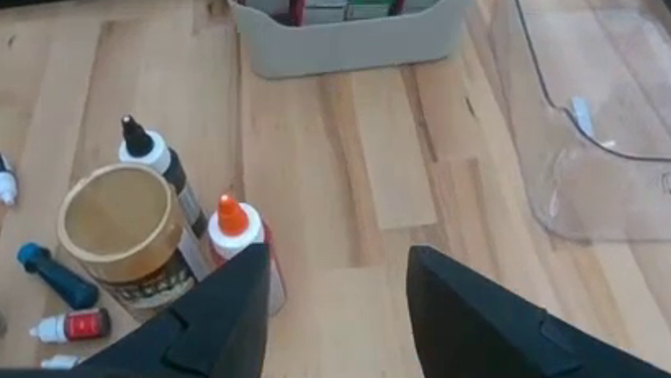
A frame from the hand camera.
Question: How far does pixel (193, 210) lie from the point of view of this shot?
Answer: ~349 millimeters

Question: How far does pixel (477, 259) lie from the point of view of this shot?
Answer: ~362 millimeters

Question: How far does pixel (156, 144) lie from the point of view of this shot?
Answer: ~299 millimeters

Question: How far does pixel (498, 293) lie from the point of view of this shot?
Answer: ~83 millimeters

